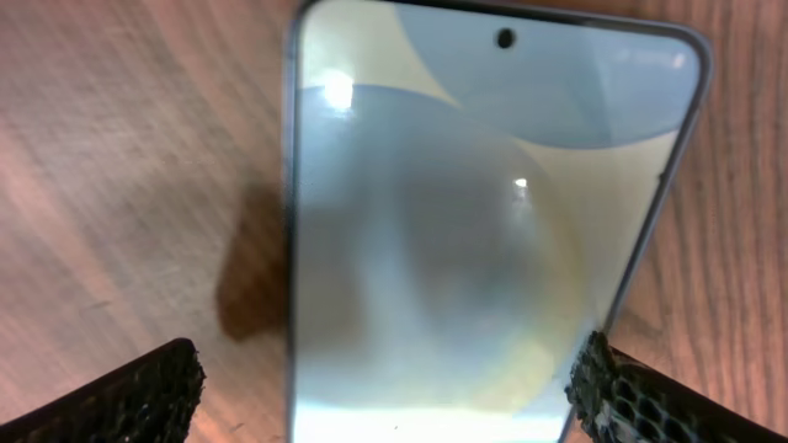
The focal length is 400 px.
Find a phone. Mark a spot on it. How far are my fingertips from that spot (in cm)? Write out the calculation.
Where the fingertips would meet: pixel (391, 363), depth ≈ 9.5 cm
Phone: pixel (490, 118), depth ≈ 7.5 cm
Ahead = object depth - fingertip depth = 7.5 - 9.5 = -2.0 cm
Right of the fingertips ≈ 1.9 cm
Down from the fingertips ≈ -5.3 cm
Straight-line distance = sqrt(ahead^2 + right^2 + down^2) = sqrt((-2.0)^2 + 1.9^2 + (-5.3)^2) = 6.0 cm
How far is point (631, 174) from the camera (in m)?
0.083
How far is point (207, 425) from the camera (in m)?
0.120
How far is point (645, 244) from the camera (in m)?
0.096
